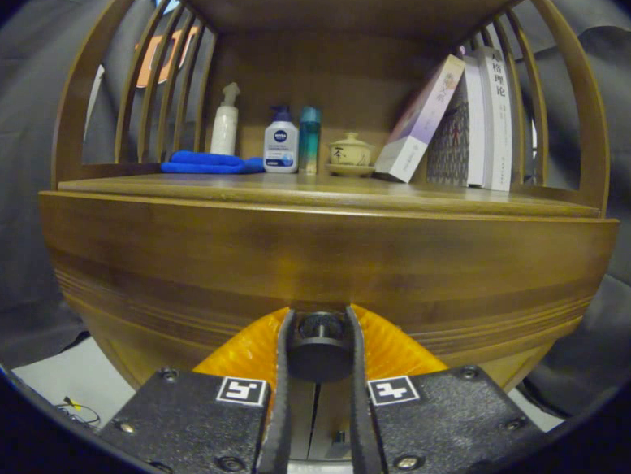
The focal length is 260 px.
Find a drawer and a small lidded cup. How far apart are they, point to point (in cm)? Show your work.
Drawer: at (325, 267), depth ~ 14.0 cm
Small lidded cup: at (351, 150), depth ~ 40.6 cm
Difference in the image plane ~ 14.6 cm
Depth difference = 40.6 - 14.0 = 26.6 cm
Distance = sqrt(difference in the image plane**2 + depth difference**2) = sqrt(14.6**2 + 26.6**2) = 30.3 cm
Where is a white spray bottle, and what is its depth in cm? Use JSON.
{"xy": [225, 123], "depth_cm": 43.2}
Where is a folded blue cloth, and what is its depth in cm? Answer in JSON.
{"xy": [207, 163], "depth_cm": 34.9}
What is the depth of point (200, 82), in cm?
43.7
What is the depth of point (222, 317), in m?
0.15
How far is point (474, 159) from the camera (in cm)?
32.8
